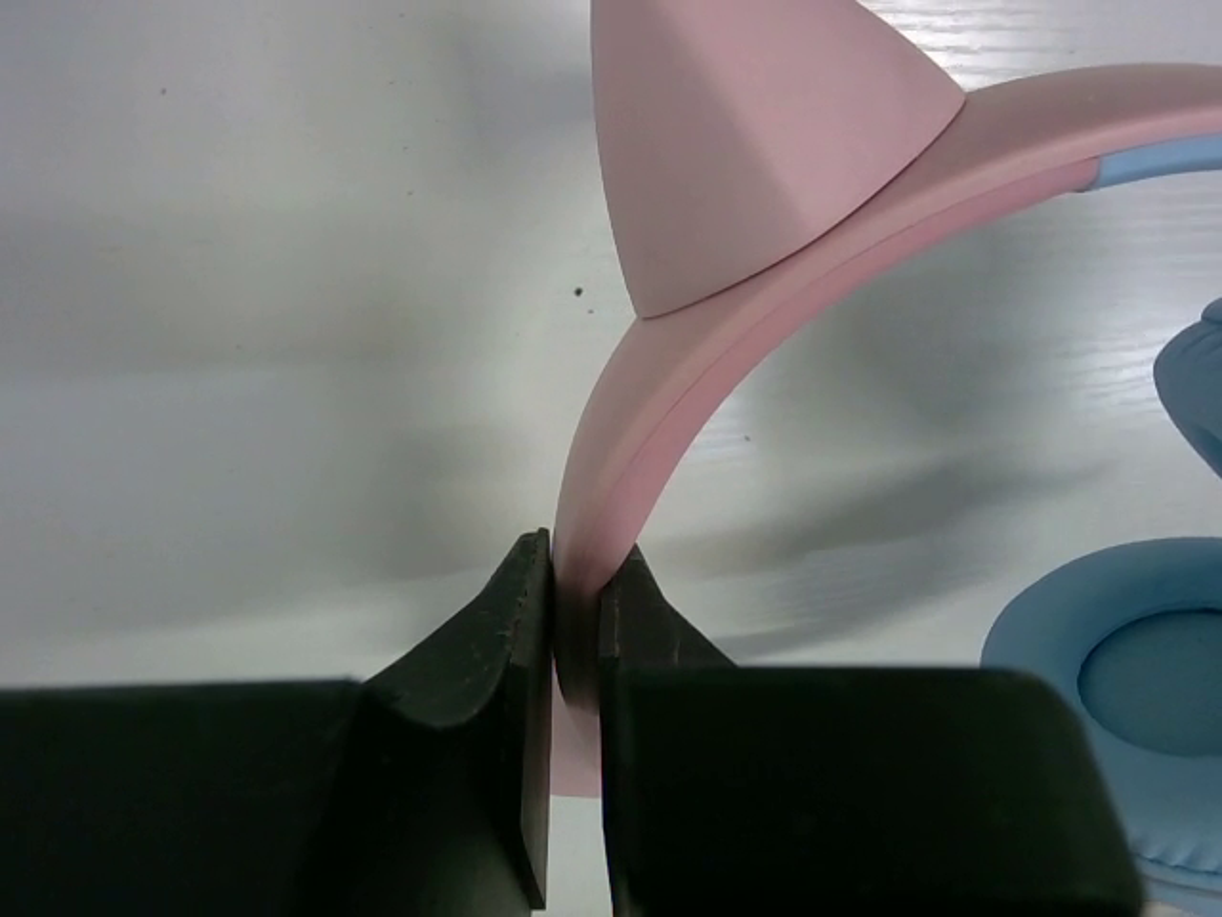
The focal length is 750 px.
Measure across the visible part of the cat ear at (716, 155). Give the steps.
Real size: about 4.2 cm
Opposite edges: (601, 160), (925, 148)
Apparent size = sqrt((925 - 601)^2 + (160 - 148)^2) = 324 px
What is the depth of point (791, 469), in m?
0.219
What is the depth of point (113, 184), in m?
0.153
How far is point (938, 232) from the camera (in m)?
0.087
